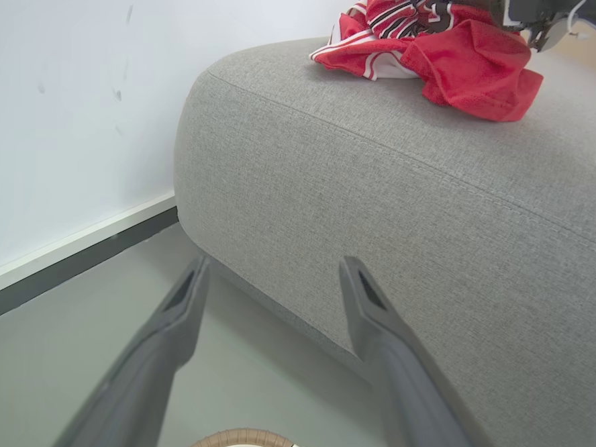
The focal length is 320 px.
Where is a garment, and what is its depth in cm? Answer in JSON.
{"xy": [434, 41], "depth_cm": 26.5}
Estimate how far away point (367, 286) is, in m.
0.094
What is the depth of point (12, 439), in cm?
32.0
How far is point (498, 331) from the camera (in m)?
0.241
